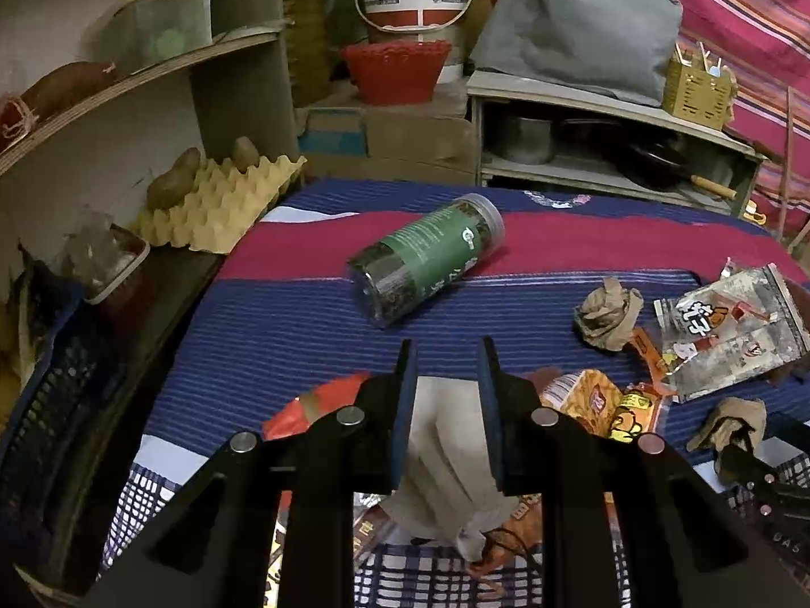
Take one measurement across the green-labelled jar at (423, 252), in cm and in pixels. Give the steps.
Actual size: about 5.5 cm
Edge pixels: (406, 224), (446, 287)
Apparent size = sqrt((446 - 406)^2 + (287 - 224)^2) = 75 px
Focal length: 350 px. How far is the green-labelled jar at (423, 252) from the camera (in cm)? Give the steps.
Distance = focal length * actual size / apparent size = 350 * 5.5 / 75 = 25.7 cm
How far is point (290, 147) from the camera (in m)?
0.624
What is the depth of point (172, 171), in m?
0.496
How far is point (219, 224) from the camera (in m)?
0.466
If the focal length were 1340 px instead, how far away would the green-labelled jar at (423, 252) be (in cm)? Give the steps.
Distance = focal length * actual size / apparent size = 1340 * 5.5 / 75 = 98.3 cm
